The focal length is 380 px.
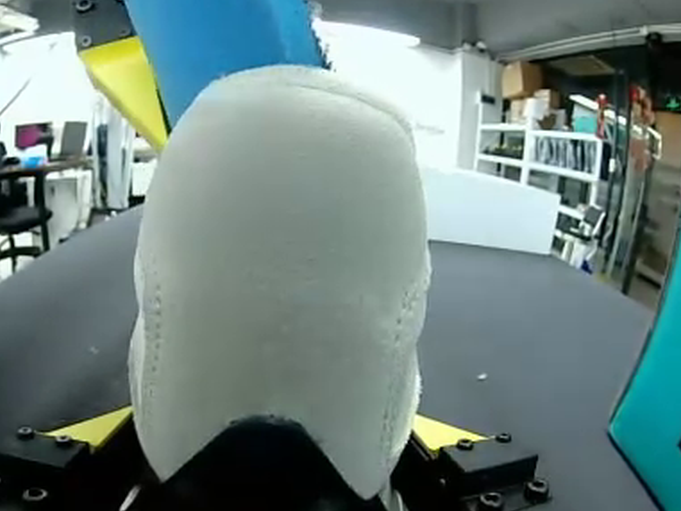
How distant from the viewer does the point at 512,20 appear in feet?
12.363

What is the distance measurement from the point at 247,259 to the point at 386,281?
0.080ft

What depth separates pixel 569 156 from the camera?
313.7 centimetres

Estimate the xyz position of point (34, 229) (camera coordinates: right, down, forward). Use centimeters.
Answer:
(-211.8, -22.8, 202.7)

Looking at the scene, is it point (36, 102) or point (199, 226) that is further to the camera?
point (36, 102)

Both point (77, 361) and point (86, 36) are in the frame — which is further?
point (77, 361)

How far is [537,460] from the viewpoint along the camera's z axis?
0.242 feet

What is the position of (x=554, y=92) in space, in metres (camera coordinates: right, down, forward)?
(2.605, -1.911, 3.645)

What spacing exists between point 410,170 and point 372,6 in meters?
5.221

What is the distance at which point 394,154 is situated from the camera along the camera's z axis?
6.5cm

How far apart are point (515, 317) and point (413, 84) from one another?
16.380 feet

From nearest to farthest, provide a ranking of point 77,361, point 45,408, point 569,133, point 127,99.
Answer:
point 127,99 → point 45,408 → point 77,361 → point 569,133

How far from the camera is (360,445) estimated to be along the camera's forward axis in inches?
2.64

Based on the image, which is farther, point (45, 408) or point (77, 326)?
point (77, 326)

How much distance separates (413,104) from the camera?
4710 millimetres

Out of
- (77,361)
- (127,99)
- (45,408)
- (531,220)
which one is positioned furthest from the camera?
(531,220)

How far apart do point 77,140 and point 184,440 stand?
2585mm

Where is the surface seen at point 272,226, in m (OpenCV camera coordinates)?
(-0.011, -0.005, 0.060)

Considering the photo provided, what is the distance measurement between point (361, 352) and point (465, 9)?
5693 millimetres

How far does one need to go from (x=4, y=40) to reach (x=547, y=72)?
7.228 metres

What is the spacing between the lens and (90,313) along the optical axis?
200 mm

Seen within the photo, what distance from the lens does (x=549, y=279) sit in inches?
16.47

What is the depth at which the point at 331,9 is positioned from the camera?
4.078 meters
